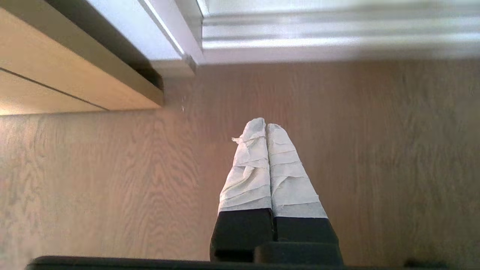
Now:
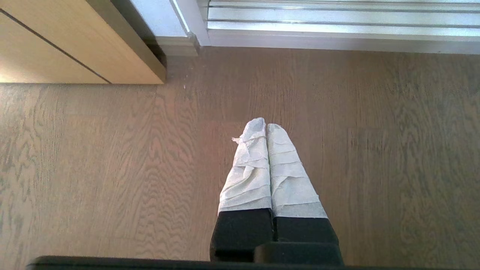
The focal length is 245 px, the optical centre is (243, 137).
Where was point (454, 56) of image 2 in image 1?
[465, 59]
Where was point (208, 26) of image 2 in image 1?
[203, 46]
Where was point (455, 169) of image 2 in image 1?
[469, 180]
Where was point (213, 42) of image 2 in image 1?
[209, 61]
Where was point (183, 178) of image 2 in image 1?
[189, 203]
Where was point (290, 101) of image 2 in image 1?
[293, 117]
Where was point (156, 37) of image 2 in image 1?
[151, 62]
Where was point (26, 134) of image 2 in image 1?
[29, 166]
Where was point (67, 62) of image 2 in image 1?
[61, 97]
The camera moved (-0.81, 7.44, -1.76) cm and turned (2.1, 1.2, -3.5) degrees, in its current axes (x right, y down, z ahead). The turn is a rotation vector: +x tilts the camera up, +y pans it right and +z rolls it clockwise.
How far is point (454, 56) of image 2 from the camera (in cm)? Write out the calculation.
In image 1: (465, 59)
Lens distortion: small
Corrected for the turn = (465, 59) rotated by (-2.1, -1.2, 3.5) degrees = (458, 83)
Disparity in y = 83 − 56 = 27 px
Pixels from centre = 83 − 137 = -54 px
Depth = (focal length × move down − pixels from centre × move ahead) ÷ disparity = (245 × 7.44 − (-54) × (-1.76)) ÷ 27 = (1822.8 − 95.04) ÷ 27 = 1727.76 ÷ 27 = 64.0 cm
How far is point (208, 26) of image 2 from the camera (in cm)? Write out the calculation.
In image 1: (203, 46)
Lens distortion: small
Corrected for the turn = (203, 46) rotated by (-2.1, -1.2, 3.5) degrees = (204, 53)
Disparity in y = 53 − 26 = 27 px
Pixels from centre = 53 − 137 = -84 px
Depth = (focal length × move down − pixels from centre × move ahead) ÷ disparity = (245 × 7.44 − (-84) × (-1.76)) ÷ 27 = (1822.8 − 147.84) ÷ 27 = 1674.96 ÷ 27 = 62.0 cm
